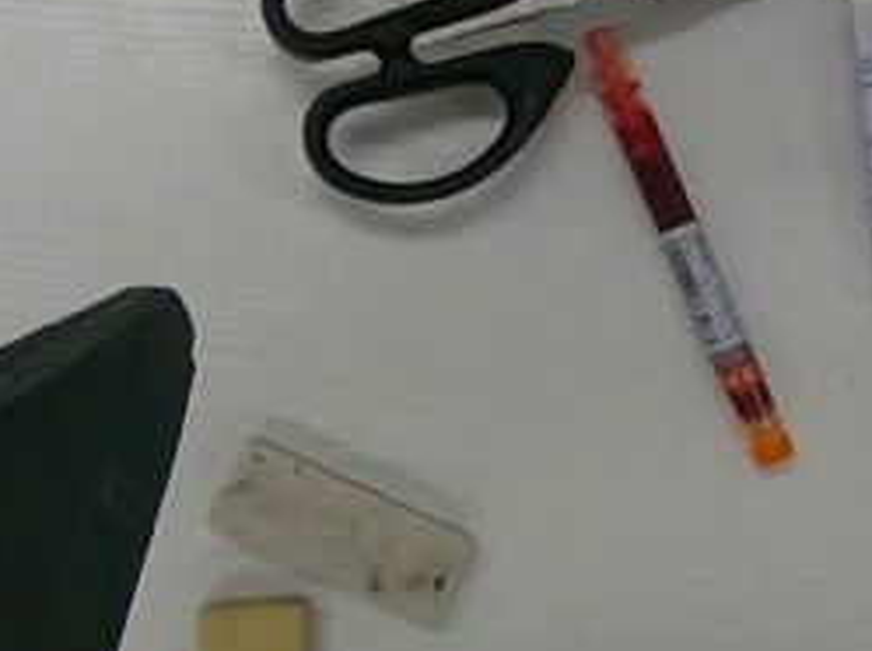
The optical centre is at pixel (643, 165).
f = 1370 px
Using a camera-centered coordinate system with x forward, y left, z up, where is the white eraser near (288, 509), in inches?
(11.4, 2.9, -2.9)
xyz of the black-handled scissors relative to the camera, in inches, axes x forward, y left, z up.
(11.9, 1.2, 1.1)
